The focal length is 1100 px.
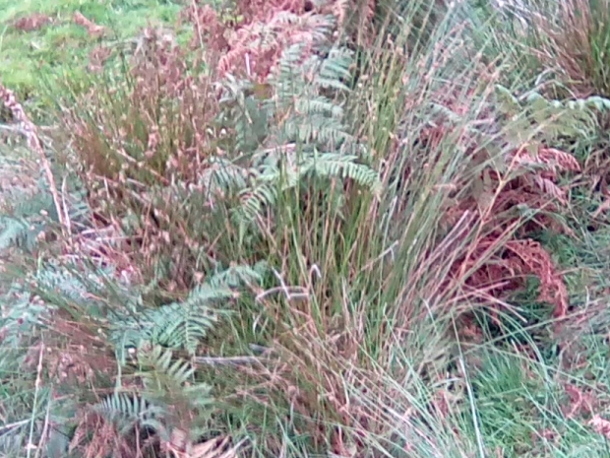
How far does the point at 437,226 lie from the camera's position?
3.37 m

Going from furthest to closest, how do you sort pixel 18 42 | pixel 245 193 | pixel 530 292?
pixel 18 42, pixel 530 292, pixel 245 193

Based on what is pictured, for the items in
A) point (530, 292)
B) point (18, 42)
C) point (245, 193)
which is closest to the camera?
point (245, 193)

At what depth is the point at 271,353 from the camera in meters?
2.87

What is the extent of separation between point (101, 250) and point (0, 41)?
2304 mm

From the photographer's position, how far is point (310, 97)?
3.20 meters

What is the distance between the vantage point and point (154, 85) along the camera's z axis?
3.26 metres

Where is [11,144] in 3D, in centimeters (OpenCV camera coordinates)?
(-96, -28, 368)

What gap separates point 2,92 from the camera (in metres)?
3.26

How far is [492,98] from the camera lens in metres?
3.70

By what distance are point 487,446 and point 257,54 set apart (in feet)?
4.65

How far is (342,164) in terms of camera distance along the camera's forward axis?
9.72ft

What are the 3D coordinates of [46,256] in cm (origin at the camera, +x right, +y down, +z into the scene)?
(-67, 7, 293)

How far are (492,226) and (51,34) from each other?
2.35 metres

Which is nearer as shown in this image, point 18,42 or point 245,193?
point 245,193

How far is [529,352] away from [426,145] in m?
0.73

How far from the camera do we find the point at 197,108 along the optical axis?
316 cm

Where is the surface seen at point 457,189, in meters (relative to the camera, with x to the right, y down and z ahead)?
(0.48, -0.13, 3.48)

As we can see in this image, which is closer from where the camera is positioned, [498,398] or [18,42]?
[498,398]

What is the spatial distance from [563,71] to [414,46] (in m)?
0.53

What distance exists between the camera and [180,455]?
2647 mm

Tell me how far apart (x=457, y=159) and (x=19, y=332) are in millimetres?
1387
